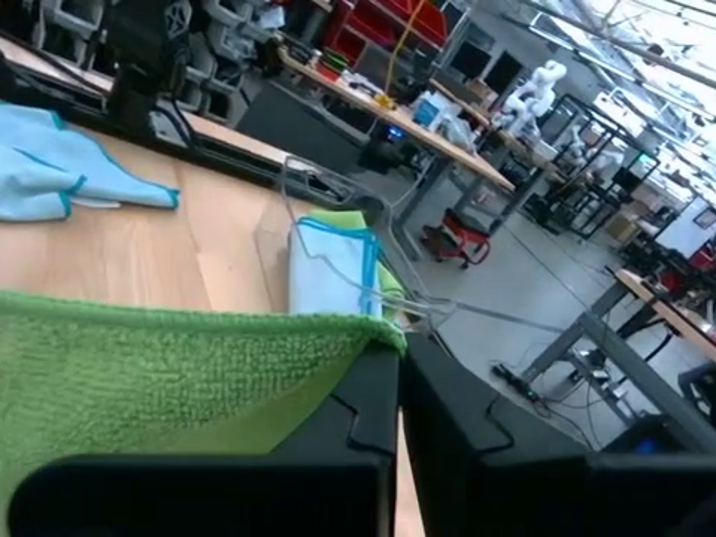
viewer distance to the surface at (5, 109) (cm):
50
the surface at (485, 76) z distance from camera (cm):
467
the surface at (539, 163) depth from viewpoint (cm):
384
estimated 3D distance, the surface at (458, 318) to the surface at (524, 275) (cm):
191
